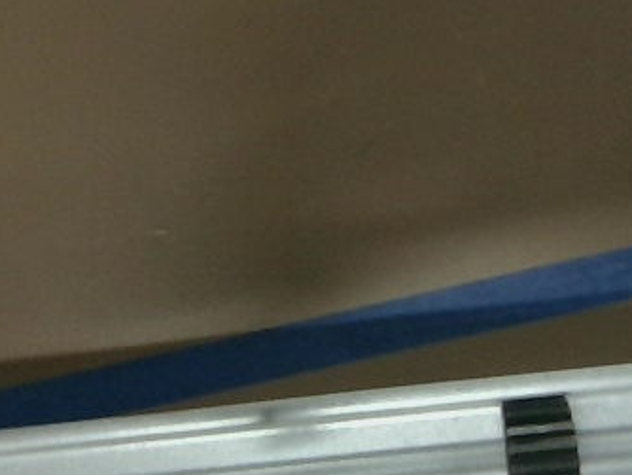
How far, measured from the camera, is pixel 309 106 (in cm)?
16.5

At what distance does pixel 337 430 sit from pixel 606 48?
0.09m

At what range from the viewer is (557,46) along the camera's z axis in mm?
157

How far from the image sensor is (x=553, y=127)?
15.9cm

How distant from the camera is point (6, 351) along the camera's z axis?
17.9 cm

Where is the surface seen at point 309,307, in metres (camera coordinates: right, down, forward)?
(-0.001, 0.013, 0.170)

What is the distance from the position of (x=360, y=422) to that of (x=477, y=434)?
0.02m

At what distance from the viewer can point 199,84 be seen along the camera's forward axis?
16.8 cm

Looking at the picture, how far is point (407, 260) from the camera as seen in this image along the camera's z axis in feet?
0.54

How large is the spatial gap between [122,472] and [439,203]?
0.08 meters

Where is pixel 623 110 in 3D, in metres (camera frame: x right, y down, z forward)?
(0.057, -0.023, 0.157)

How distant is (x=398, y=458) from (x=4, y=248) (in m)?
0.09

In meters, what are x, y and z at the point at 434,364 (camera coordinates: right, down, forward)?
(0.023, 0.024, 0.167)

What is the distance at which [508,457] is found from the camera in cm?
15.1

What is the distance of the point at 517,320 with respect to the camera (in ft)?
0.54

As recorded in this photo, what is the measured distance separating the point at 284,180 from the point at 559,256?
0.176 ft

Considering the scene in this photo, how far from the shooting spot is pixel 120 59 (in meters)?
0.17

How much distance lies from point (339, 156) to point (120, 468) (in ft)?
0.24
